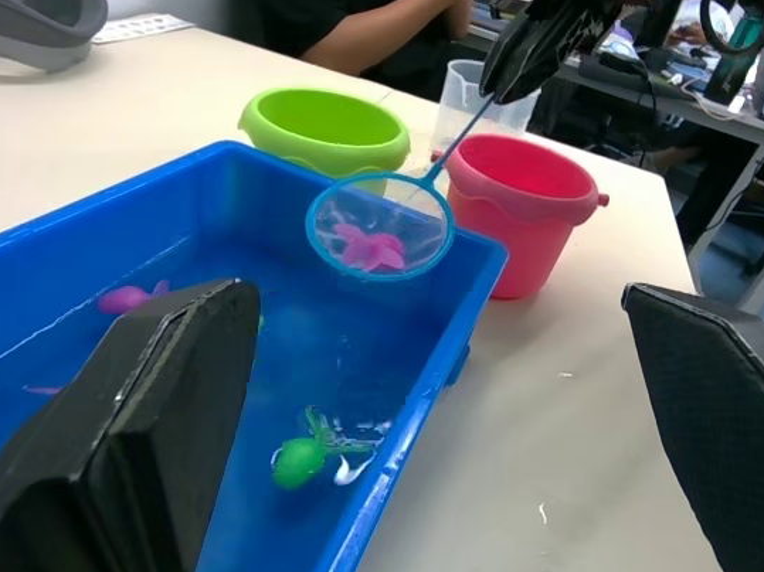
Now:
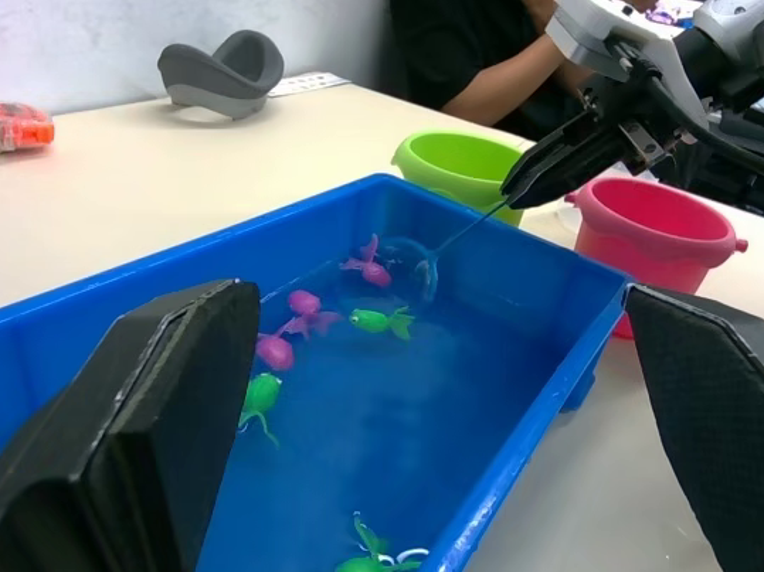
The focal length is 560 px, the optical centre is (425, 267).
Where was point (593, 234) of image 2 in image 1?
[462, 198]
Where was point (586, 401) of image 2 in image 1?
[462, 373]
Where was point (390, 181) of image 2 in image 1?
[237, 150]
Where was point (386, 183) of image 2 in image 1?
[232, 152]
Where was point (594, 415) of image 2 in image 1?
[471, 387]
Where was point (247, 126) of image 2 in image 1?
[67, 80]
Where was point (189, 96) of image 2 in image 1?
out of view
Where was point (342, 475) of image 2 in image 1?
hidden
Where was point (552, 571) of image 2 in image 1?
[436, 561]
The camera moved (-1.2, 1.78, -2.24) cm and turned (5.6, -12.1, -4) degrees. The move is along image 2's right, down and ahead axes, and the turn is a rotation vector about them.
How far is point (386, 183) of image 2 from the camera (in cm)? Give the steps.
Same point in image 1: (232, 152)
Lens distortion: small
With the camera's turn undone = (232, 152) rotated by (-5.6, 12.1, 4) degrees = (365, 204)
Disparity in x = 365 − 386 = -21 px
Pixels from centre = 365 − 425 = -60 px
Depth = (focal length × move right − pixels from centre × move ahead) ÷ disparity = (560 × (-1.2) − (-60) × (-2.24)) ÷ (-21) = (-672 − 134.4) ÷ (-21) = -806.4 ÷ (-21) = 38.4 cm
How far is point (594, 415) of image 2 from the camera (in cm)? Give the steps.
Same point in image 1: (471, 387)
Lens distortion: small
With the camera's turn undone = (471, 387) rotated by (-5.6, 12.1, 4) degrees = (586, 459)
Disparity in y = 459 − 415 = 44 px
Pixels from centre = 459 − 267 = 192 px
Depth = (focal length × move down − pixels from centre × move ahead) ÷ disparity = (560 × 1.78 − 192 × (-2.24)) ÷ 44 = (996.8 − (-430.08)) ÷ 44 = 1426.88 ÷ 44 = 32.4 cm
